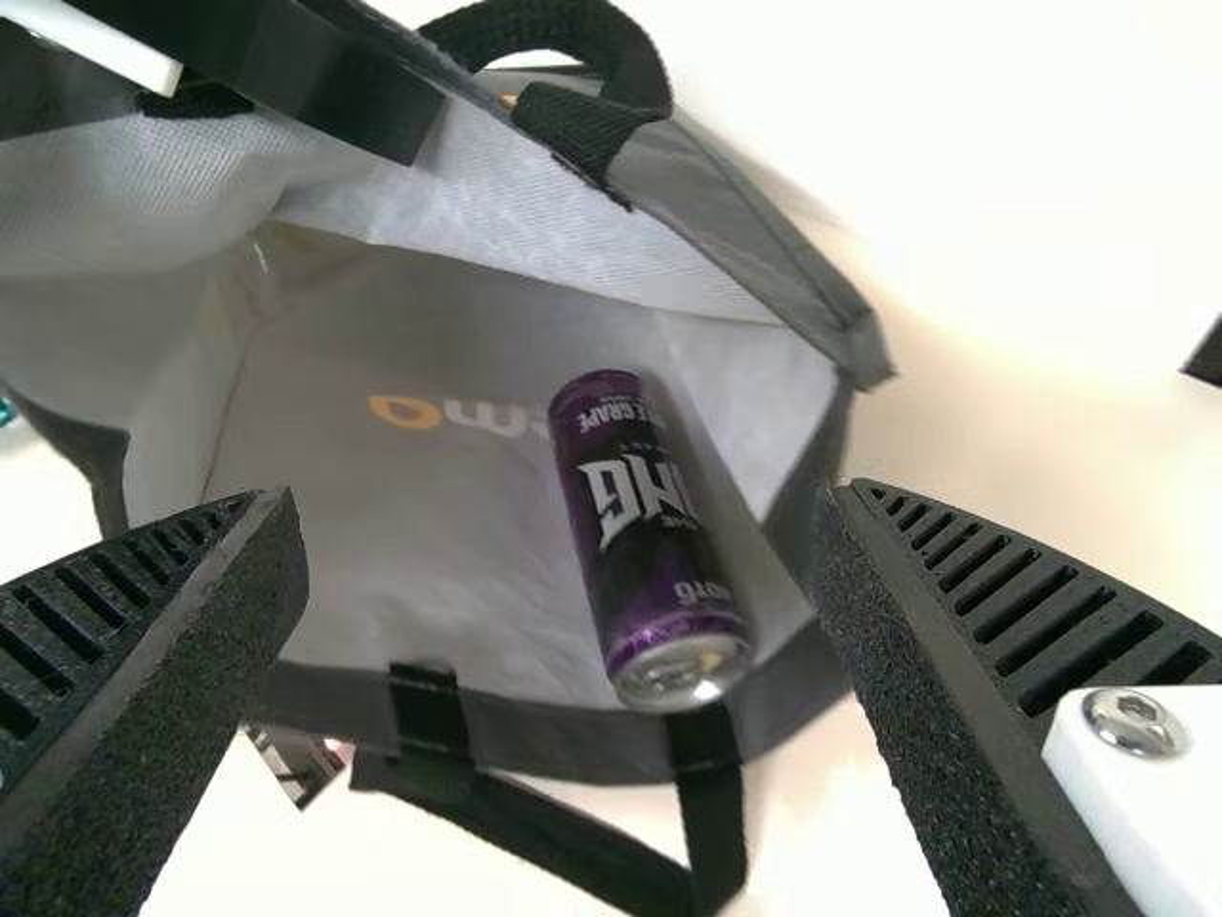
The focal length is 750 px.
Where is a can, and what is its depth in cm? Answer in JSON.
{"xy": [646, 528], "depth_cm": 29.9}
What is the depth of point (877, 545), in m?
0.095
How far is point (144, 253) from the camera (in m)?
0.205
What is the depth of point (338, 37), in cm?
17.3
